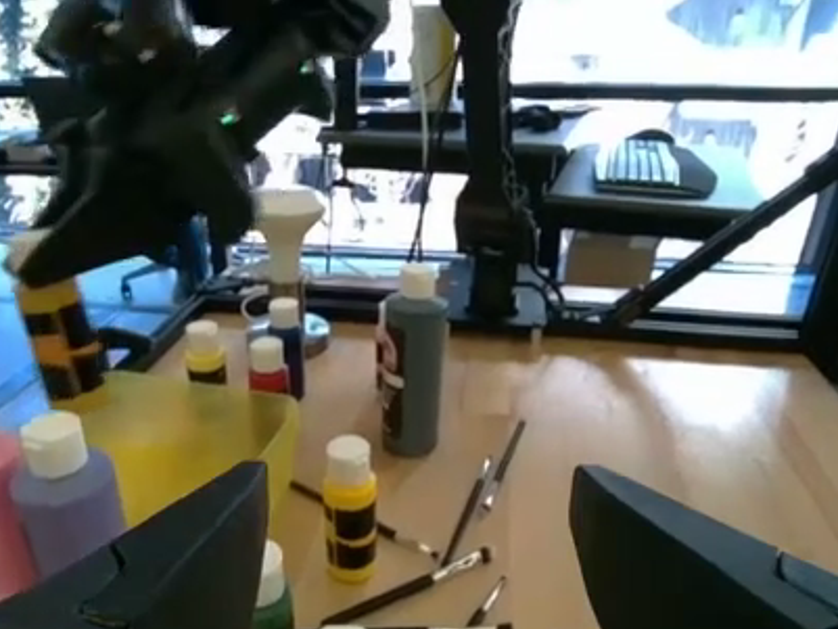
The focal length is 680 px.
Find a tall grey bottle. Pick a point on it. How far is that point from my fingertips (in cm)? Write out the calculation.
Where the fingertips would meet: pixel (418, 492), depth ≈ 11.0 cm
Tall grey bottle: pixel (412, 339), depth ≈ 53.1 cm
Ahead = object depth - fingertip depth = 53.1 - 11.0 = 42.1 cm
Right of the fingertips ≈ 3.5 cm
Down from the fingertips ≈ -4.6 cm
Straight-line distance = √(ahead² + right² + down²) = √(42.1² + 3.5² + (-4.6)²) = 42.5 cm
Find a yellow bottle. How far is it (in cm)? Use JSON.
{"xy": [352, 481], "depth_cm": 41.9}
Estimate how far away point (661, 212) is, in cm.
107.6
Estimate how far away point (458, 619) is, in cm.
42.5
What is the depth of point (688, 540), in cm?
7.7
